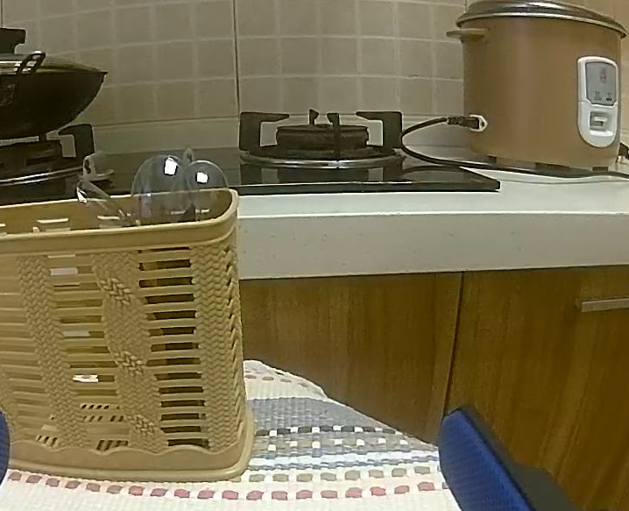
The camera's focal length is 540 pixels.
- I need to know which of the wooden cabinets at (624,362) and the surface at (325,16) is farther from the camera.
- The surface at (325,16)
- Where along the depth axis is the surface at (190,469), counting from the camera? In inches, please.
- 10.8 inches
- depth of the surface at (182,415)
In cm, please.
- 26.5 centimetres
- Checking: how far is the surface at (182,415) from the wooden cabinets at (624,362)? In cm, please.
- 50.1 centimetres
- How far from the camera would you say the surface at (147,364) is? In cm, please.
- 25.2 centimetres
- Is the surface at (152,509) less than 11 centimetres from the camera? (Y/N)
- N
